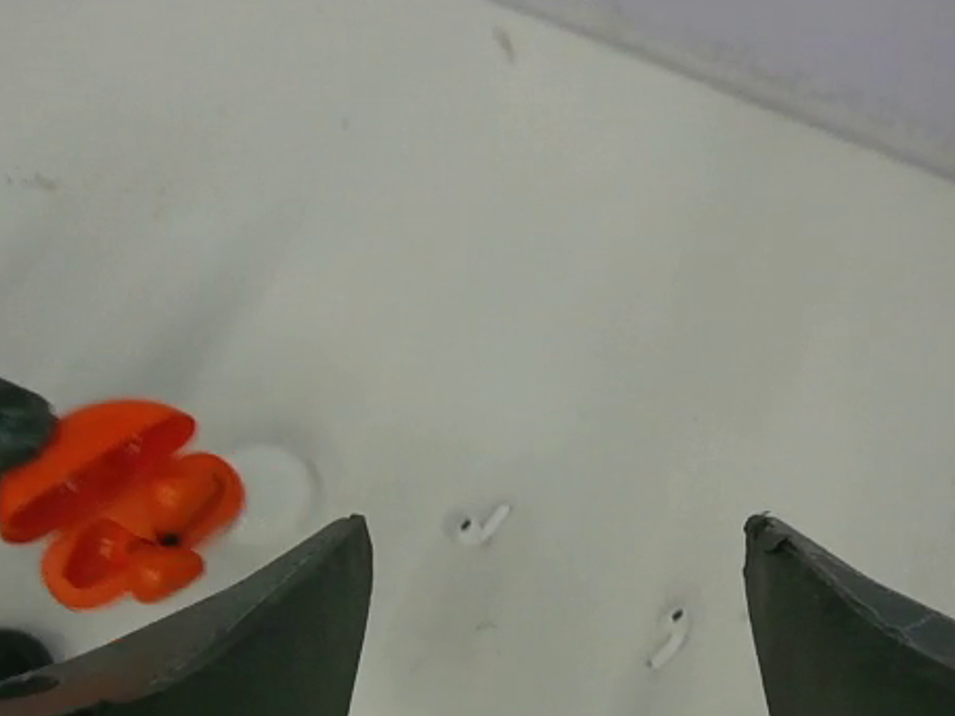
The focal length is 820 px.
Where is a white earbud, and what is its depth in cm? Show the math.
Location: (673, 624)
Endpoints: (663, 663), (679, 605)
Apparent size = √((679 − 663)² + (663 − 605)²) = 60 px
Actual size ≈ 2.9 cm
Depth = focal length × actual size / apparent size = 820 × 2.9 / 60 = 39.6 cm
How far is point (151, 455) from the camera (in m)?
0.190
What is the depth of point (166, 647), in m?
0.087
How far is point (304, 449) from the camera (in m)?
0.407
